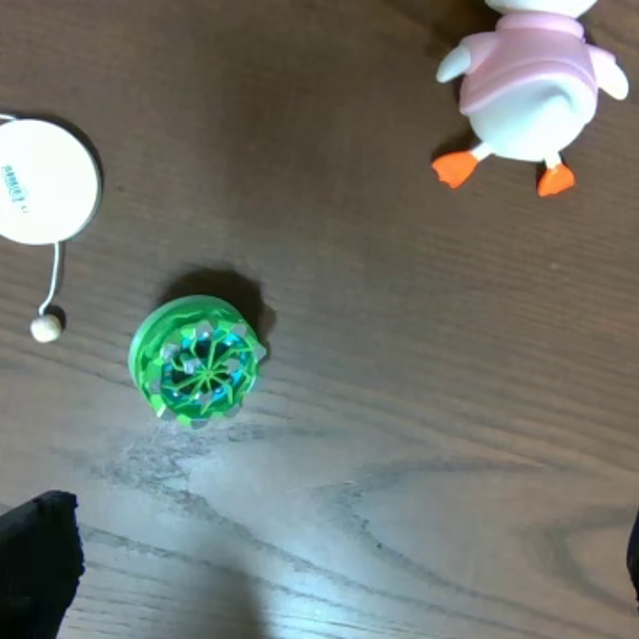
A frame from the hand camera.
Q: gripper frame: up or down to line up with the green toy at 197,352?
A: down
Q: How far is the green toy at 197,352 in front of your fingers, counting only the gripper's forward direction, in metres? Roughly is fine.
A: 0.13 m
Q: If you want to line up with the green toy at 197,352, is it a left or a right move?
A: left
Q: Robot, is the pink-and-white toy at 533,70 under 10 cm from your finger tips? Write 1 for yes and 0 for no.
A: 0
